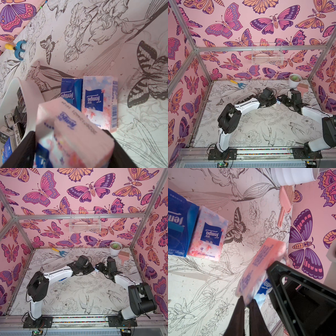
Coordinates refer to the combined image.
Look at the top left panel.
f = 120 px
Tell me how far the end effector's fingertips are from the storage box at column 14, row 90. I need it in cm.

Around 33.0cm to the storage box at column 14, row 90.

